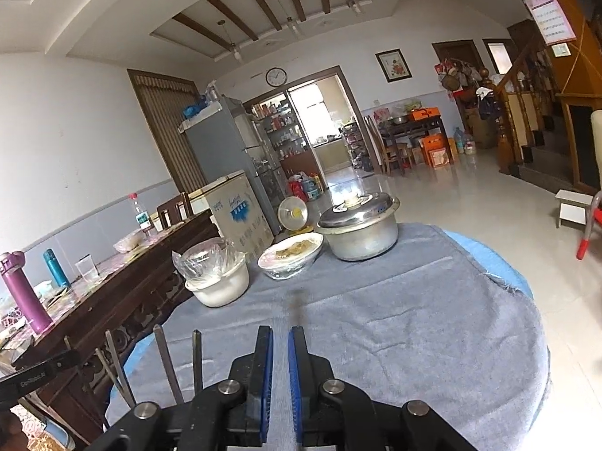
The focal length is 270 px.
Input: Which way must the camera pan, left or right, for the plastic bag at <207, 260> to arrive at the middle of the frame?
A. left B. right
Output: A
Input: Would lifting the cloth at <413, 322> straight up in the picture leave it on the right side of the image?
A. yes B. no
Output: A
